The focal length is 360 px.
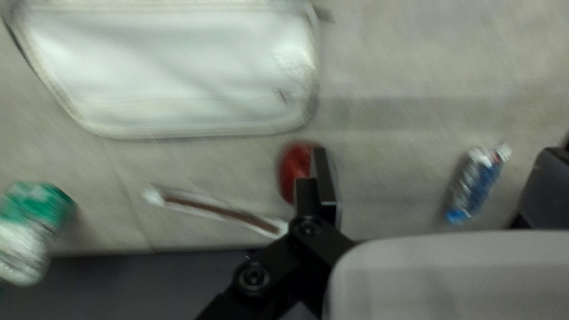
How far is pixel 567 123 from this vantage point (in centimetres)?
45.5

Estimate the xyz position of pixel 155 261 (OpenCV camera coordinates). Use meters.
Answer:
(-0.235, 0.185, 0.638)

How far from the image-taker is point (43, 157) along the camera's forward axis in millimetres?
463

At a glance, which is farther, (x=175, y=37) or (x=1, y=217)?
(x=1, y=217)

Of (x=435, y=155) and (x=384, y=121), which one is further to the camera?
(x=435, y=155)

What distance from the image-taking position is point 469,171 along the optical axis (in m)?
0.48

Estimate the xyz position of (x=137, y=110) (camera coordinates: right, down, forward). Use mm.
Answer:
(-163, -54, 391)

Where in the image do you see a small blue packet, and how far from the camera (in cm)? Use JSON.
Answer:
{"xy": [476, 182], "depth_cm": 48.8}

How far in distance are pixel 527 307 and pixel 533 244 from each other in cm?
1.9

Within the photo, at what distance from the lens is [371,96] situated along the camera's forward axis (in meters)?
0.41

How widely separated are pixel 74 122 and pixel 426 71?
16.33 inches

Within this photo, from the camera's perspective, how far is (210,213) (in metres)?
0.55

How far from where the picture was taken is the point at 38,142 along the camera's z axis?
44.6cm

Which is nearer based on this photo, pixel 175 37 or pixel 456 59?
pixel 175 37

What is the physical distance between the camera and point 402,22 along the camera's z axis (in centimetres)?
35.7

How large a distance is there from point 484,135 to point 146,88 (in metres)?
0.41

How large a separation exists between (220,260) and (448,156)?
413 mm

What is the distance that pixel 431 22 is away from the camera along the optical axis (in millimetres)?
358
